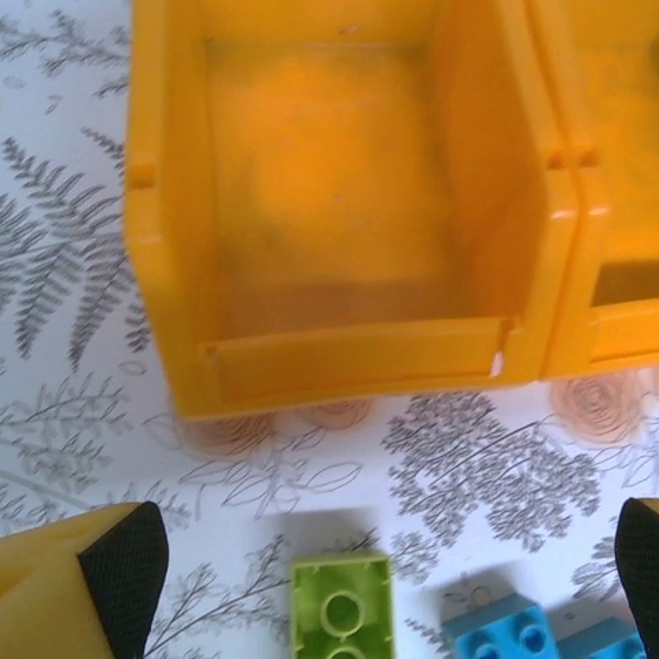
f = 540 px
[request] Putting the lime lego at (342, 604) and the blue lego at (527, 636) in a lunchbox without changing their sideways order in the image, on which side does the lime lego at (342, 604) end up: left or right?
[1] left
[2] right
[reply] 1
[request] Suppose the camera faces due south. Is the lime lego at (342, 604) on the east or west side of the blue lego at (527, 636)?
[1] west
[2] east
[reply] 2
